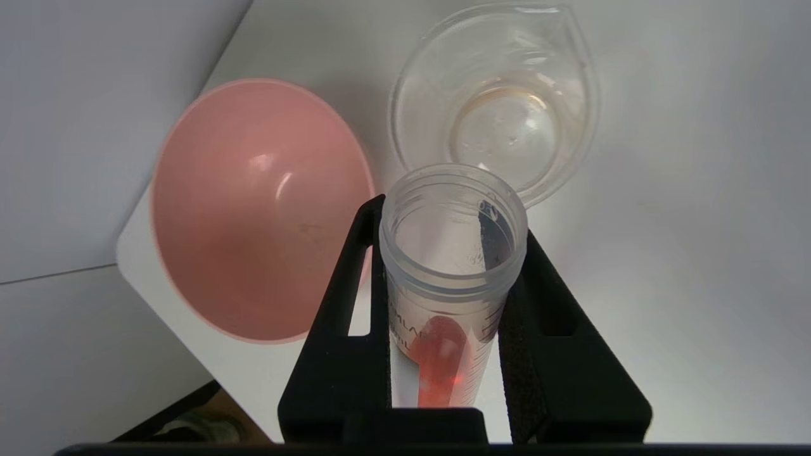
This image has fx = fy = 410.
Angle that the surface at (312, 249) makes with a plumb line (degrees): 80
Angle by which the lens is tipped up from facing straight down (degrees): 17
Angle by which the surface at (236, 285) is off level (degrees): 73
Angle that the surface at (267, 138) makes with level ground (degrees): 57
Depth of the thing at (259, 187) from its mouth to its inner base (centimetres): 6.8
